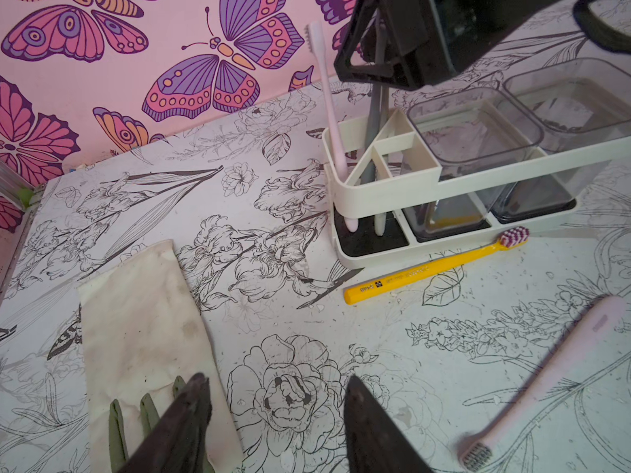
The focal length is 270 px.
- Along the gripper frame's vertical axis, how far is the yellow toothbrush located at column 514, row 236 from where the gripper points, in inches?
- down: 1.1 in
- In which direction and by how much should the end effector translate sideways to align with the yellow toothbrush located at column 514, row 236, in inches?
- right: 8.8 in
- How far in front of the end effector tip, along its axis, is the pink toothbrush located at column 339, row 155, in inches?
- 6.6 in
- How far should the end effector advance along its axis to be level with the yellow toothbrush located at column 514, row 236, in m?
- 0.165 m
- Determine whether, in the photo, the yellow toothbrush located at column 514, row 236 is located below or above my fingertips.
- above
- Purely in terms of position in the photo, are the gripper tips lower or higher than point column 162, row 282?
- lower
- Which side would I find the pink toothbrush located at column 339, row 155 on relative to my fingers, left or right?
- right
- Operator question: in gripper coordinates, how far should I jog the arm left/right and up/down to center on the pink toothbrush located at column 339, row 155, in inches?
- right: 2.0 in / up: 1.6 in
